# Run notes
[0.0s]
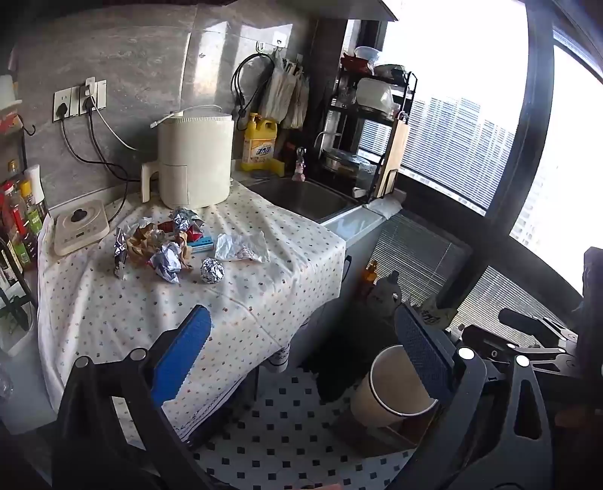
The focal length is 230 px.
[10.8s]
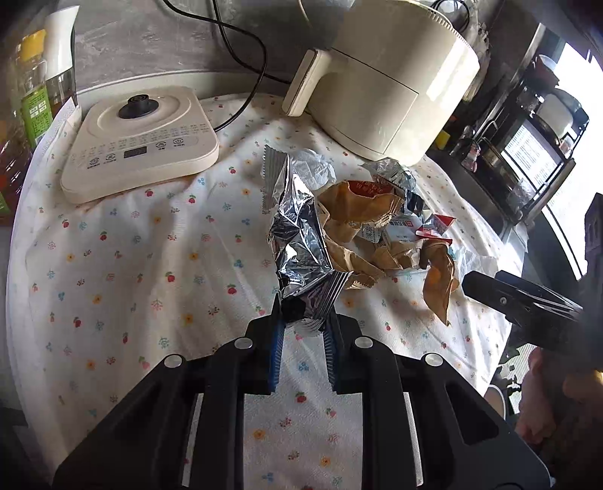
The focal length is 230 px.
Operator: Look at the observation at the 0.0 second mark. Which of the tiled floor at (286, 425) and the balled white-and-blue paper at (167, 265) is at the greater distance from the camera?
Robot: tiled floor
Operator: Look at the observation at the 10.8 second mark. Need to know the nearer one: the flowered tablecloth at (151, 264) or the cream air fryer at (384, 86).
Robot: flowered tablecloth
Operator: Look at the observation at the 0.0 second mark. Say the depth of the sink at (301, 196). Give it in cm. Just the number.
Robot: 95.6
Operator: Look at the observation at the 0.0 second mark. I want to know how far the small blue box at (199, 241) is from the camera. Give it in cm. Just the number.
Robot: 45.4
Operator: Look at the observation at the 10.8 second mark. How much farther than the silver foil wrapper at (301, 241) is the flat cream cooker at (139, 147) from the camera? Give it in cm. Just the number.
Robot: 5.1
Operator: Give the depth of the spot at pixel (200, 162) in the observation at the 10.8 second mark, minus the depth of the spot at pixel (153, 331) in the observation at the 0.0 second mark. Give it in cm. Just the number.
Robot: -9.5
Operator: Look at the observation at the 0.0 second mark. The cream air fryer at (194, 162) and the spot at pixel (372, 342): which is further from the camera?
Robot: spot at pixel (372, 342)
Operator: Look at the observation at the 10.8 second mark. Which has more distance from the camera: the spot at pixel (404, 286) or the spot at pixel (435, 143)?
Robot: spot at pixel (435, 143)
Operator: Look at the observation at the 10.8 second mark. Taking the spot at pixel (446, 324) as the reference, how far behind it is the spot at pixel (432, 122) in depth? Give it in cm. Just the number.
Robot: 10.8
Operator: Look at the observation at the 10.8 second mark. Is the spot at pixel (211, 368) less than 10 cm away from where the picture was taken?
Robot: yep
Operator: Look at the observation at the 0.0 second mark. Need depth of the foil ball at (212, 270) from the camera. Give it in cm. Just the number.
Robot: 38.2
